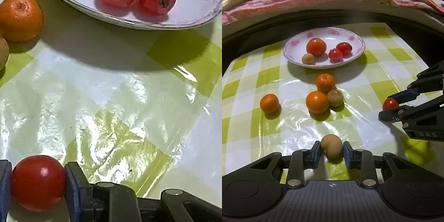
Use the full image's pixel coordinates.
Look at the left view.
Q: How far is the checked tablecloth located at 119,90 from where the picture was taken?
[1] 15 inches [2] 8 inches
A: [2] 8 inches
Q: distance from camera to the cherry tomato located at 38,182?
[1] 3 inches [2] 5 inches
A: [2] 5 inches
Q: The spot at pixel 115,1 — depth?
[1] 9 inches [2] 5 inches [3] 15 inches
A: [1] 9 inches
Q: How far away from the viewer does the spot at pixel 123,181 sit?
[1] 10 inches [2] 7 inches [3] 5 inches
A: [2] 7 inches
Q: How far away does the spot at pixel 51,113 sit from the point where this was shot?
[1] 4 inches [2] 7 inches
A: [2] 7 inches
Q: Could you figure out which of the spot at pixel 81,112 and the spot at pixel 207,88 is farther away?
[1] the spot at pixel 207,88 [2] the spot at pixel 81,112
A: [1] the spot at pixel 207,88
Q: Quick one: depth of the spot at pixel 122,107?
[1] 37 inches [2] 17 inches [3] 82 inches [4] 8 inches
A: [4] 8 inches
